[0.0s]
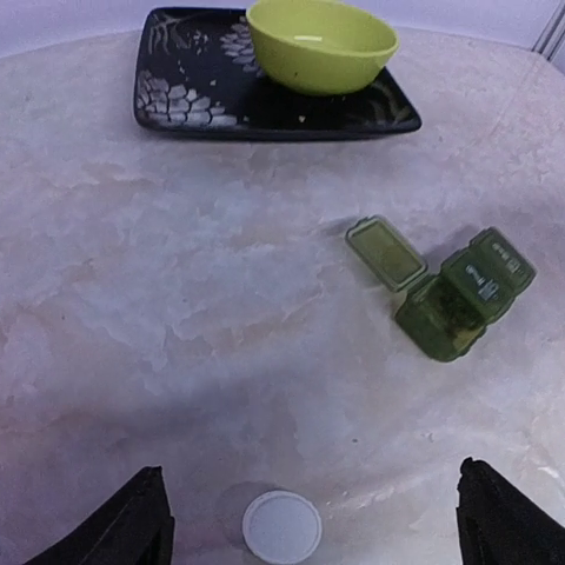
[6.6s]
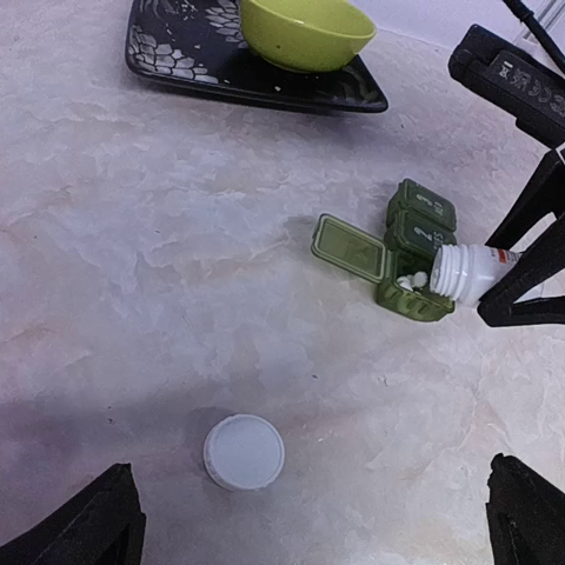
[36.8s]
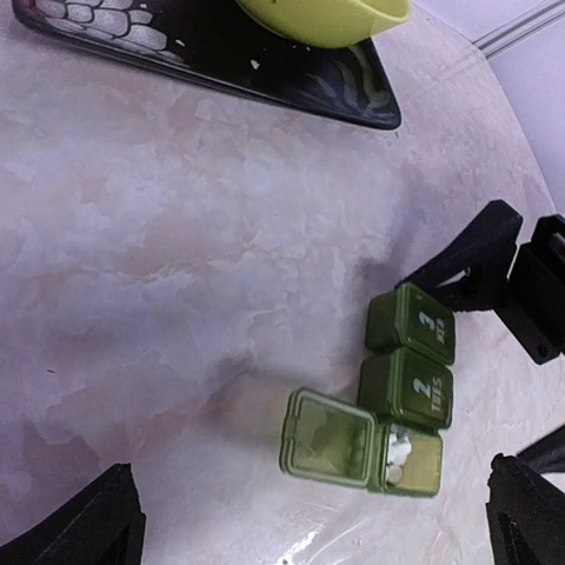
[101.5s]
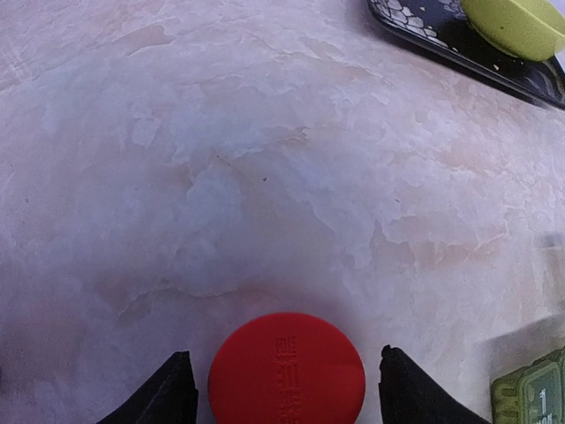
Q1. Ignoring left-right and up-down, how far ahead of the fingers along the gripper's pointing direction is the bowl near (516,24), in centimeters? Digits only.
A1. 12.6

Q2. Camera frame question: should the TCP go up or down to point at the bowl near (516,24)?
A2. up

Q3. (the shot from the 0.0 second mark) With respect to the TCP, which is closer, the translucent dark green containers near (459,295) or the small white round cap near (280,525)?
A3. small white round cap

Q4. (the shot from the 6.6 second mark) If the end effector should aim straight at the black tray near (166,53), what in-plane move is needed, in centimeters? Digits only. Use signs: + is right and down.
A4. -10.1, -12.2

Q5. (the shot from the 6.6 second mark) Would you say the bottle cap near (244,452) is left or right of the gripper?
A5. left

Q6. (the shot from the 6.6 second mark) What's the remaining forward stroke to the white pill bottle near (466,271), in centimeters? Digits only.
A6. 11.2

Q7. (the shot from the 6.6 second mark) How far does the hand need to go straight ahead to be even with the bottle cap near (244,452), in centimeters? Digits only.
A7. 3.9

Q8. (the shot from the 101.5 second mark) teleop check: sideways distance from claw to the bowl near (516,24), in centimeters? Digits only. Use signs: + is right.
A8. 16.2

